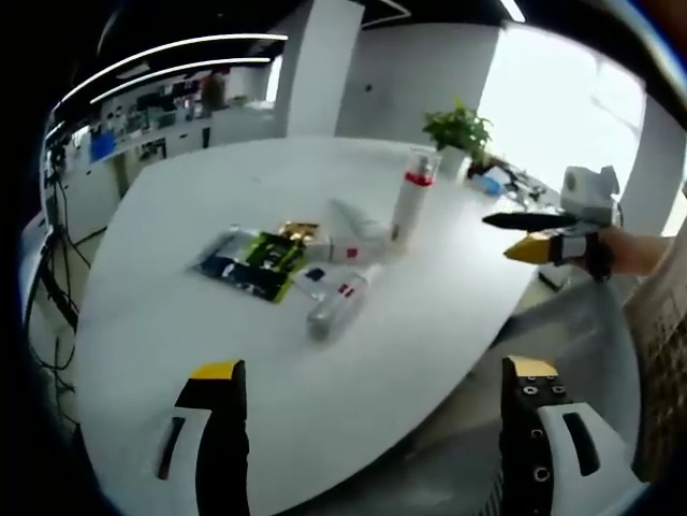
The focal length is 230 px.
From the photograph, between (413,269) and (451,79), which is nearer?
(413,269)

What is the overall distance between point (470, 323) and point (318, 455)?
9.76 inches

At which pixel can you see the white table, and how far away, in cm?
(193, 355), 17.2 cm

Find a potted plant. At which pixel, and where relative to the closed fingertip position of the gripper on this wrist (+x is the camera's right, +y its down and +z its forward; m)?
(456, 126), offset (0.416, -0.675, 0.710)

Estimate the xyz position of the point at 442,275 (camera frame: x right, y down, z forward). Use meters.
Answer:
(0.124, 0.018, 0.352)

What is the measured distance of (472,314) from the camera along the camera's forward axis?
0.30 meters

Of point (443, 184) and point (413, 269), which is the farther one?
point (443, 184)

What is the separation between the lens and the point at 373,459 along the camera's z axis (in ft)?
0.46

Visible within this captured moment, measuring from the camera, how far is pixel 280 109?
218.9 cm

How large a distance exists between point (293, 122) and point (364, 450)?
290.6 centimetres

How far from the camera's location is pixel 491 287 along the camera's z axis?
35.3 centimetres

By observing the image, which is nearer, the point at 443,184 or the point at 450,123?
the point at 443,184

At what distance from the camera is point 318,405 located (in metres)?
0.17

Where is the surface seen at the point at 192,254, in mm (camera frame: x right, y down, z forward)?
(-265, -16, 275)

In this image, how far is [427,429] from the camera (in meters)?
0.17

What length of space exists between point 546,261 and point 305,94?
2.86 meters

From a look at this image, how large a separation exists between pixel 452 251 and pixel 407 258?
11.1 centimetres

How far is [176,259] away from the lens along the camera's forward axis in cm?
25.9

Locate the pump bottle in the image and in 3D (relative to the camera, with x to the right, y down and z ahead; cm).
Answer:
[411, 204], at (6.9, -8.9, 32.8)

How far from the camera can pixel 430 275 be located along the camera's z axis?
0.35 metres
